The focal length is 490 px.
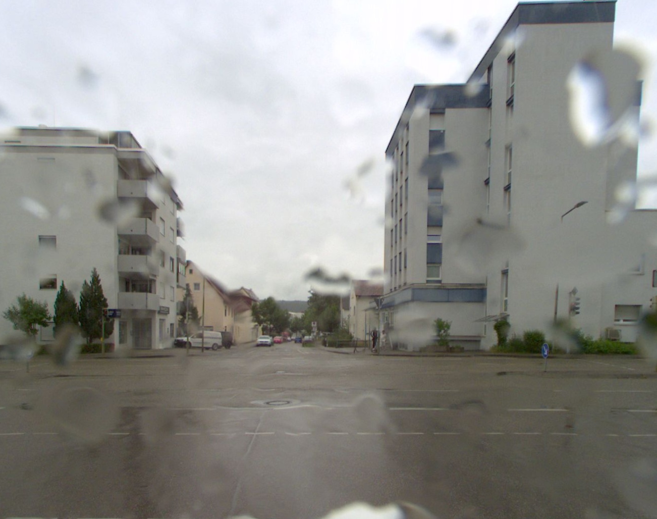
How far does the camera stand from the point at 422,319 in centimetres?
3796

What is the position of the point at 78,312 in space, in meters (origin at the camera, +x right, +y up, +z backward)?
(-17.14, -3.44, -31.88)

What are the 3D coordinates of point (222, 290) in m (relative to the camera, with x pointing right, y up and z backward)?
(-15.26, -4.40, -68.66)

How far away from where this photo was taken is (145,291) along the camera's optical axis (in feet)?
129

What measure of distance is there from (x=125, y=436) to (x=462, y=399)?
31.0 ft

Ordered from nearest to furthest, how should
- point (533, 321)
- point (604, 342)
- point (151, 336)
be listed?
1. point (604, 342)
2. point (533, 321)
3. point (151, 336)

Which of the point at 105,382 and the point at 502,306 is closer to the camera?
the point at 105,382

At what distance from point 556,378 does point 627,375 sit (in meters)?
2.94

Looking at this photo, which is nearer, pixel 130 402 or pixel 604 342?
pixel 130 402

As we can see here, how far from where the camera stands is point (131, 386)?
16.2 m

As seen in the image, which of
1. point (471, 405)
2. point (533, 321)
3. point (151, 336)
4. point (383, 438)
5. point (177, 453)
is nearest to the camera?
point (177, 453)

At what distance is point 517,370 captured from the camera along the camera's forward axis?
22.0 m

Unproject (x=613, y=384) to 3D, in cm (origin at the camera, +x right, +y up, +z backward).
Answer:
(971, -432, -1734)

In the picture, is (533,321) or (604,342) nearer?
(604,342)

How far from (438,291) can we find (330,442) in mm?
31243

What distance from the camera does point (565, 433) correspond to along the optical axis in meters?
9.08

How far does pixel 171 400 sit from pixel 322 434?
6624 millimetres

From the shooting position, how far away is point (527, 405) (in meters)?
13.1

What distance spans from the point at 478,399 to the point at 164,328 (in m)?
34.4

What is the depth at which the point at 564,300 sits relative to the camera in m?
33.2

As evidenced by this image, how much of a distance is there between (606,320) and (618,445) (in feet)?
94.5

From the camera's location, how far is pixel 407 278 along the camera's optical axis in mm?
40026

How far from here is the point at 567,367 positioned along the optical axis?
76.2 ft
